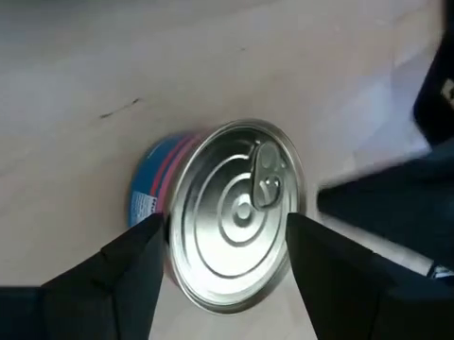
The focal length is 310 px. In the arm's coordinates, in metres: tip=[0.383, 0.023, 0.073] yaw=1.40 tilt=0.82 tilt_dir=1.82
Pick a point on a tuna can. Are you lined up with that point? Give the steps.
Tuna can: at (235, 227)
Spot straight below the gripper: (195, 222)
Gap right in the picture ≈ 0.021 m
Gap up in the picture ≈ -0.005 m
Picture right, in the arm's axes = (cos(yaw), sin(yaw)) = (cos(1.40), sin(1.40)) = (0.170, 0.985)
Picture up, in the arm's axes = (-sin(yaw), cos(yaw)) = (-0.985, 0.170)
Move = gap right * picture right + gap up * picture up = 0.021 * (0.170, 0.985) + (-0.005) * (-0.985, 0.170) = (0.008, 0.020) m
Goal = tip + move = (0.383, 0.023) + (0.008, 0.020) = (0.391, 0.043) m
Length of the move = sqrt(0.008^2 + 0.020^2) = 0.022 m
Lined up (within 0.02 m)? 0.022 >= 0.02, so no
